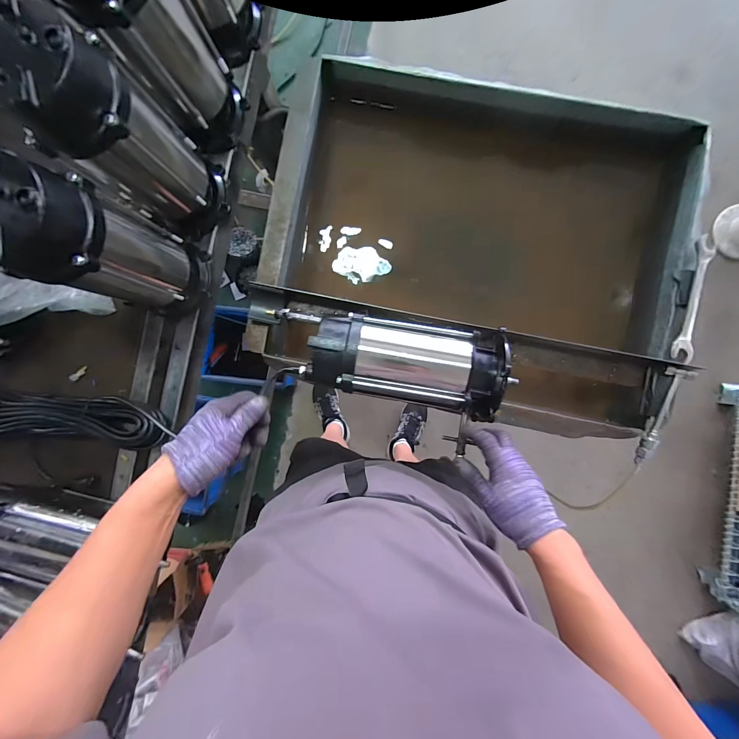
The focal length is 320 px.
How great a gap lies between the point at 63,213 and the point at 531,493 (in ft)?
2.042

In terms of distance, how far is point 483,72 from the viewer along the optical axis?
1.451 meters

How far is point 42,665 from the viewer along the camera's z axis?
24.8 centimetres

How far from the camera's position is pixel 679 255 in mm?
576

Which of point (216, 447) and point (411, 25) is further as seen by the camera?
point (411, 25)

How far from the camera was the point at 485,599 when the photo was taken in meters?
0.246

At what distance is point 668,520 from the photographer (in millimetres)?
1470

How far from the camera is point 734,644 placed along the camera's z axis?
119.8 cm

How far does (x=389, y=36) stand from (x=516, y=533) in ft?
6.512

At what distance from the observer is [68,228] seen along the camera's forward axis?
34.7cm

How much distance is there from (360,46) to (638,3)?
1.254m

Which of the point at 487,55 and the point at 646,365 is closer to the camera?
the point at 646,365

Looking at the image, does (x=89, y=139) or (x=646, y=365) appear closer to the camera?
(x=89, y=139)

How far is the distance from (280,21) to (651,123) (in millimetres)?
1533

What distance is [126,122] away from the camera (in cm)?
38.0

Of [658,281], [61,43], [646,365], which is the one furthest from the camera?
[658,281]

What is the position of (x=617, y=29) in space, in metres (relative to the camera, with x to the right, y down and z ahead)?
(1.105, -1.510, 1.435)

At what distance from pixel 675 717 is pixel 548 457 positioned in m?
1.186

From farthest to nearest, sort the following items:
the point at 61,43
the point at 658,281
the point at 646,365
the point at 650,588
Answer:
the point at 650,588 → the point at 658,281 → the point at 646,365 → the point at 61,43

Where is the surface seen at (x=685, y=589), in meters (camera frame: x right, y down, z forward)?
(1.316, 0.915, 1.343)

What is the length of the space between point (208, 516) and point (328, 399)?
773 mm

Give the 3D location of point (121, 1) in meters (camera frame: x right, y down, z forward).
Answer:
(-0.276, -0.409, 0.359)

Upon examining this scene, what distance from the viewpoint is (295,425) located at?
1.413 meters
